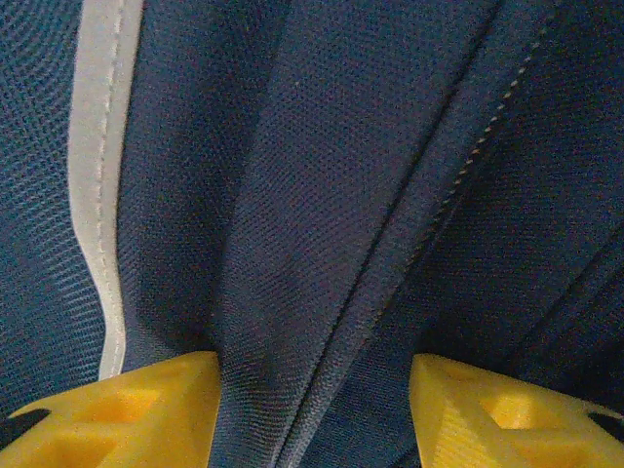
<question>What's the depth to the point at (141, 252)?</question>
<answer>I'd say 3.3 in.</answer>
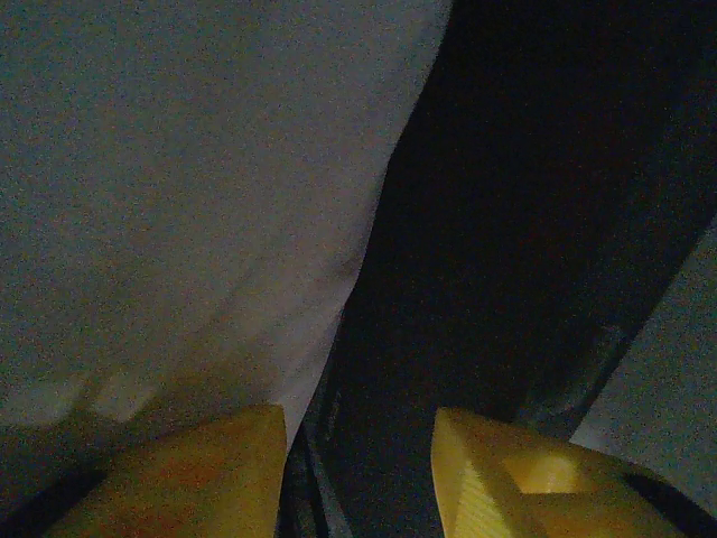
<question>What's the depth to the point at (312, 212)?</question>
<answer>I'd say 3.4 in.</answer>
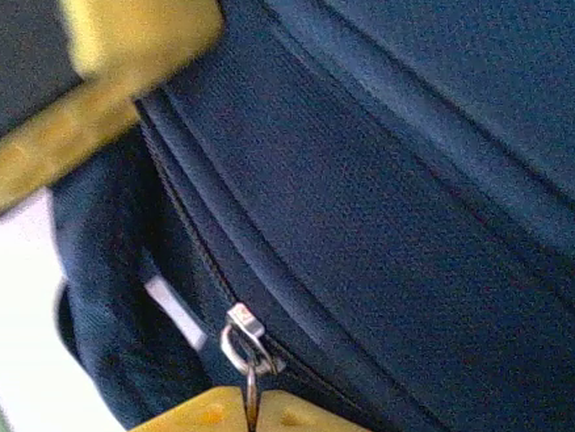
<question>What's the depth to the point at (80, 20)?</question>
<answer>I'd say 3.1 in.</answer>
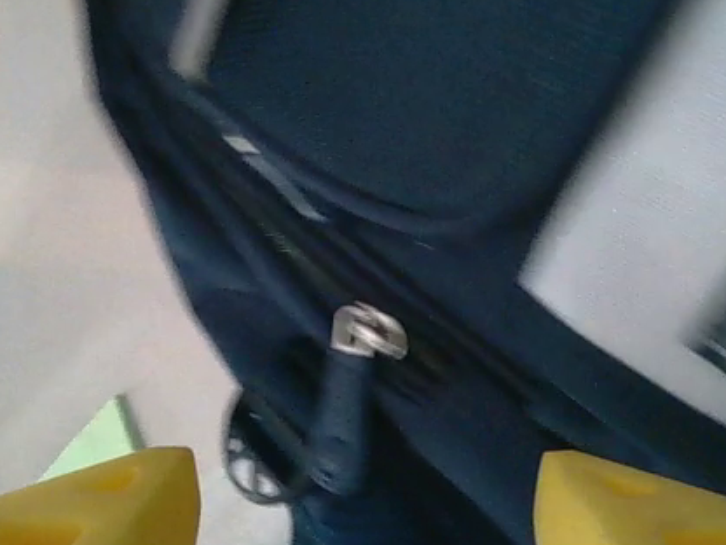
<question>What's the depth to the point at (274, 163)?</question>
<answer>I'd say 6.4 in.</answer>
